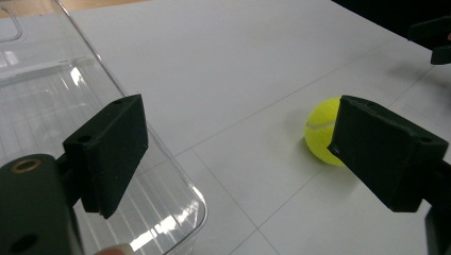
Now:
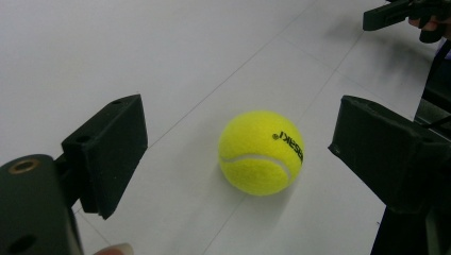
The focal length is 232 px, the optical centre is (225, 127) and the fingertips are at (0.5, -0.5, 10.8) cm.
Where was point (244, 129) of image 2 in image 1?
[327, 108]
